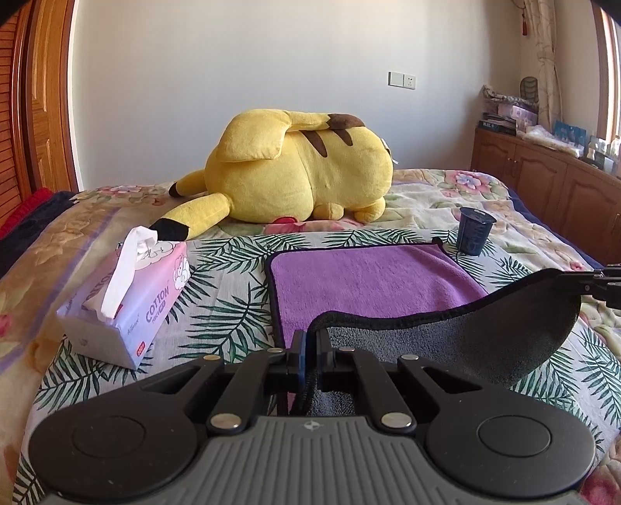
- distance camera to pixel (123, 231) (inches): 18.1
- nearer to lens (the towel at (369, 280) / the tissue box at (128, 295)): tissue box
- camera-to-pixel (251, 128) distance (inches): 17.4
- the yellow plush at (295, 171) camera distance (inches): 19.5
- more distant: pixel (383, 53) or pixel (324, 255): pixel (383, 53)
- measured distance the towel at (369, 280) to the tissue box at (128, 295) (inches): 10.2
- depth at pixel (365, 149) (inches): 20.3
